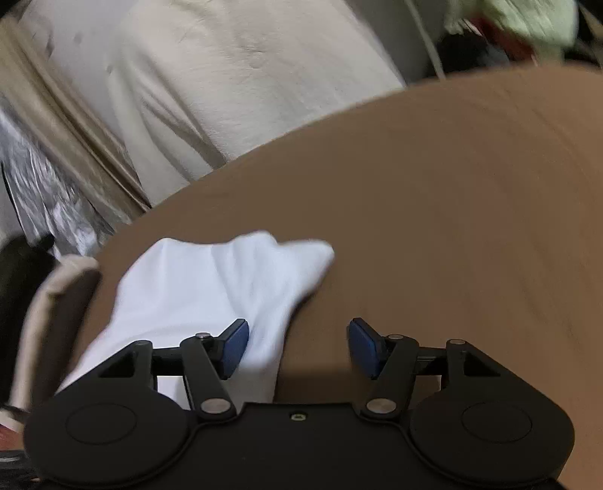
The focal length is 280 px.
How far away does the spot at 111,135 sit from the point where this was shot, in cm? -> Roughly 102.1 centimeters from the viewpoint.
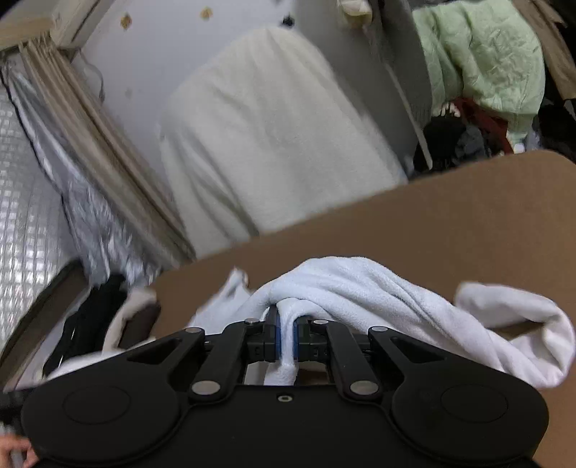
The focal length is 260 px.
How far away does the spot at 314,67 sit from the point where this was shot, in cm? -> Roughly 66.3 centimeters from the viewpoint.
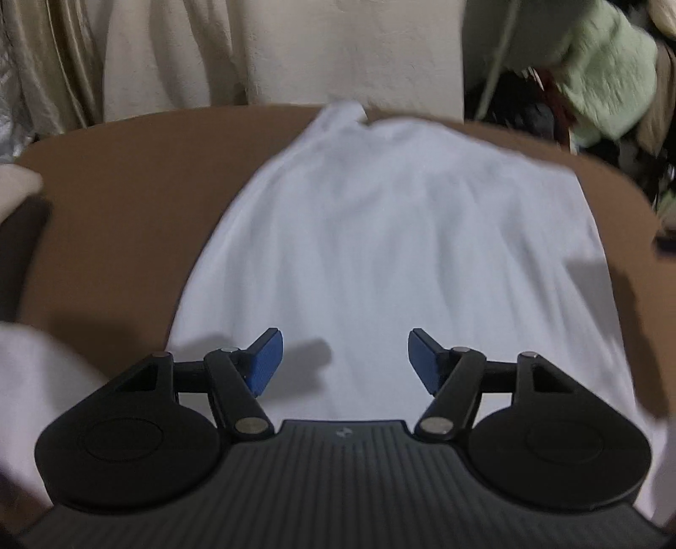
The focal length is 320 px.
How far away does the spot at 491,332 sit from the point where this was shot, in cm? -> Roughly 24.0 centimeters from the viewpoint.
